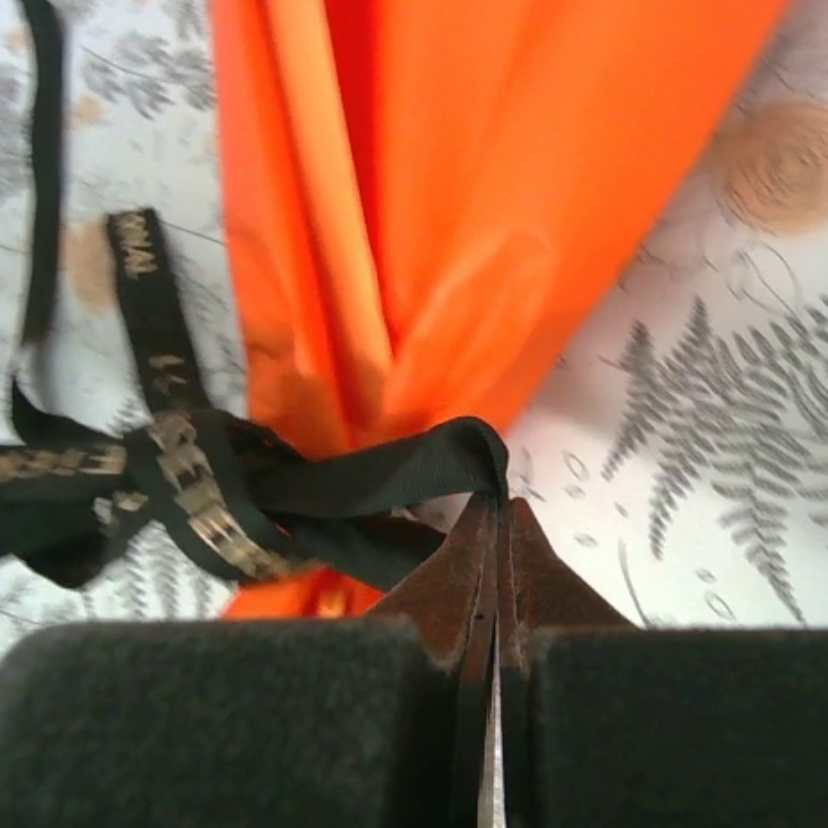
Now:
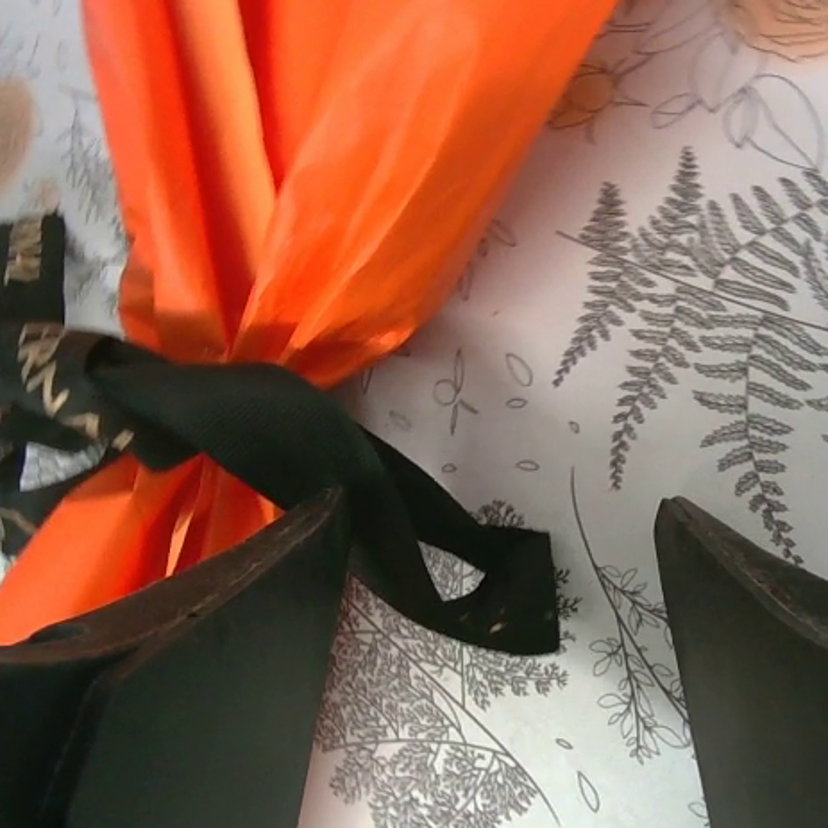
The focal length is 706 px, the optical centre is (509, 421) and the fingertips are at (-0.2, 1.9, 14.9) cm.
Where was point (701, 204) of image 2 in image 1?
[712, 341]
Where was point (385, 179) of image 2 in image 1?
[483, 348]
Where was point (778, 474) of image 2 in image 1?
[780, 546]
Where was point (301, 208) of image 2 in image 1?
[417, 365]
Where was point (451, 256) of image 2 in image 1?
[527, 392]
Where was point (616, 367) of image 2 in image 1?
[651, 465]
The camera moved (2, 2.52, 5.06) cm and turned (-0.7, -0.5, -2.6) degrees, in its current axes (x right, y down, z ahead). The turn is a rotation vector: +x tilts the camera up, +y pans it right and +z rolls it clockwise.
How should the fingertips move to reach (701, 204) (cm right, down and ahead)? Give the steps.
Same point in image 1: (712, 341)
Lens distortion: small
Corrected for the turn = (712, 341) rotated by (0.7, 0.5, 2.6) degrees = (723, 342)
Parallax in y = 342 - 204 = 138 px
Pixels from centre = 342 - 421 = -79 px
Depth = (focal length · move down - pixels from centre · move ahead) / parallax = (706 · 2.52 - (-79) · 5.06) / 138 = (1779.12 - (-399.74)) / 138 = 2178.86 / 138 = 15.8 cm
Right of the camera = (x - centre x) · depth / focal length = (701 - 509) · 15.8 / 706 = 4.3 cm
Down from the camera = (y - centre y) · depth / focal length = (204 - 421) · 15.8 / 706 = -4.9 cm
From the fingertips = (right, down, depth) - fingertips = (4.3, -4.9, 15.8) - (-0.2, 1.9, 14.9) = (4.5, -6.8, 0.9) cm
Between the fingers? no
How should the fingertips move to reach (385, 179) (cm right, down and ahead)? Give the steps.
Same point in image 1: (483, 348)
Lens distortion: small
Corrected for the turn = (483, 348) rotated by (0.7, 0.5, 2.6) degrees = (493, 338)
Parallax in y = 338 - 179 = 159 px
Pixels from centre = 338 - 421 = -83 px
Depth = (focal length · move down - pixels from centre · move ahead) / parallax = (706 · 2.52 - (-83) · 5.06) / 159 = (1779.12 - (-419.98)) / 159 = 2199.1 / 159 = 13.8 cm
Right of the camera = (x - centre x) · depth / focal length = (385 - 509) · 13.8 / 706 = -2.4 cm
Down from the camera = (y - centre y) · depth / focal length = (179 - 421) · 13.8 / 706 = -4.7 cm
From the fingertips = (right, down, depth) - fingertips = (-2.4, -4.7, 13.8) - (-0.2, 1.9, 14.9) = (-2.2, -6.6, -1.1) cm
Between the fingers? no
